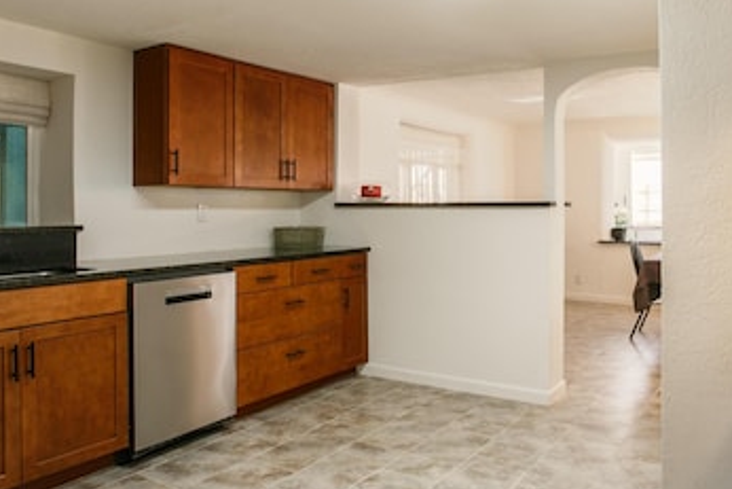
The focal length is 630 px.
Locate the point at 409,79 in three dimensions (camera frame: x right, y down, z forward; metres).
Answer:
(0.33, -1.23, 4.59)

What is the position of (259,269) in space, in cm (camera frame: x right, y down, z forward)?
(-60, 14, 380)

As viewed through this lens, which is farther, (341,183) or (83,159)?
(341,183)

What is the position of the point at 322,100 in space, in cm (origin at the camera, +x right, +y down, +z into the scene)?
(-31, -108, 469)

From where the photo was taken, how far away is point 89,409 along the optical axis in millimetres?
3019

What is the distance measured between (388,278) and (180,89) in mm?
1841

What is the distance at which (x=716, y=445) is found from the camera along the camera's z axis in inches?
69.1

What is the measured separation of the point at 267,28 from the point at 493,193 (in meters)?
5.08

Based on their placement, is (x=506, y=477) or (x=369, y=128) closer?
(x=506, y=477)

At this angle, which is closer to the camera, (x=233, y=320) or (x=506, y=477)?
(x=506, y=477)

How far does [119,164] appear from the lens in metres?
3.81

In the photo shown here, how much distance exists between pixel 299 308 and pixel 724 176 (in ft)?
9.24

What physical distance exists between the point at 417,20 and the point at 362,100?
207 centimetres

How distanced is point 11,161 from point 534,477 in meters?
3.16

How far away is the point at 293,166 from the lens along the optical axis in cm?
446

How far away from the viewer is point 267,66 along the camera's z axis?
421 centimetres

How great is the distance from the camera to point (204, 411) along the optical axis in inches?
137

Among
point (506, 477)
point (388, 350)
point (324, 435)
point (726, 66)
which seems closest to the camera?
point (726, 66)

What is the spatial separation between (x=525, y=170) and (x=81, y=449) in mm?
6508

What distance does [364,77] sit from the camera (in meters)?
4.57

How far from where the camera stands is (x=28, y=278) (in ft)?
9.23

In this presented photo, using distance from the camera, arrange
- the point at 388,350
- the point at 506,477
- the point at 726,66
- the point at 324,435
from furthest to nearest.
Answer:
the point at 388,350
the point at 324,435
the point at 506,477
the point at 726,66

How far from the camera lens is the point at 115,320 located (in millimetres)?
3104
